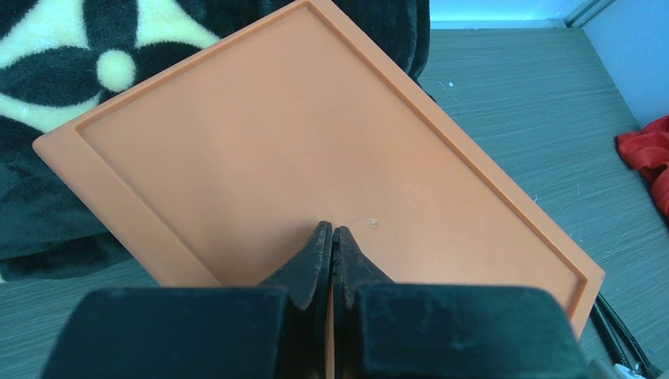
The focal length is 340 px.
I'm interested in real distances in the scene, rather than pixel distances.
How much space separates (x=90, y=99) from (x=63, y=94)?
0.039 ft

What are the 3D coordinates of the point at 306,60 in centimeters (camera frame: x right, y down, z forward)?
(-1.5, -7.0, 18.0)

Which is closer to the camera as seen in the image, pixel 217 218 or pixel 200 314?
pixel 200 314

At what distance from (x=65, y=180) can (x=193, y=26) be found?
0.116 m

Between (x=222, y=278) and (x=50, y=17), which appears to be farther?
(x=50, y=17)

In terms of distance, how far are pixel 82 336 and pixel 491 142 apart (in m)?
0.544

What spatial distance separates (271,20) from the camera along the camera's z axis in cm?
18.1

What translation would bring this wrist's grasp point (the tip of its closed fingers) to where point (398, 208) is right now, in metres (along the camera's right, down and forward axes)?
(0.034, -0.010, 0.017)

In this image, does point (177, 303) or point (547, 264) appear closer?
point (177, 303)

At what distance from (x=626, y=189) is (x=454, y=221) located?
576 millimetres

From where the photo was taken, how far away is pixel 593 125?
0.592 m

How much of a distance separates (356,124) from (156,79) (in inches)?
3.78

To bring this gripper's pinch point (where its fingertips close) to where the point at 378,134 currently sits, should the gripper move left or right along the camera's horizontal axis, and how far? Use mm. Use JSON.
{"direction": "right", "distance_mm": 25}

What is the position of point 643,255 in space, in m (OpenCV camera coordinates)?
(0.476, 0.098, 0.519)

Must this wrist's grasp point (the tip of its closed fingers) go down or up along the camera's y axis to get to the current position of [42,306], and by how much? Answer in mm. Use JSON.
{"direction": "down", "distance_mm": 79}

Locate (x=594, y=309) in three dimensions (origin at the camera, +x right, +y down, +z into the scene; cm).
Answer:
(34.7, 15.7, 45.0)

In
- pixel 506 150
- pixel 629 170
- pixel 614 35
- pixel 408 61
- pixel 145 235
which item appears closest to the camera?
pixel 145 235

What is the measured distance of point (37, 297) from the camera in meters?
0.284

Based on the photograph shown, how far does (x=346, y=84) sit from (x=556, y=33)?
2.239 ft

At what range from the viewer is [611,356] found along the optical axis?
0.440 meters

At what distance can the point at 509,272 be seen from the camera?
0.170 m

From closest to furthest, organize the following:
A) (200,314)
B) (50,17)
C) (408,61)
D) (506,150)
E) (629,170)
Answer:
(200,314) < (50,17) < (408,61) < (506,150) < (629,170)

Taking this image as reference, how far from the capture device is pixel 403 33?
10.34 inches

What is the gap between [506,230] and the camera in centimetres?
17.8

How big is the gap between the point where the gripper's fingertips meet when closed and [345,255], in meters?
0.047

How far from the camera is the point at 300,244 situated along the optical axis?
147 mm

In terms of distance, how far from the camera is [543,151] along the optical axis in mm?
530
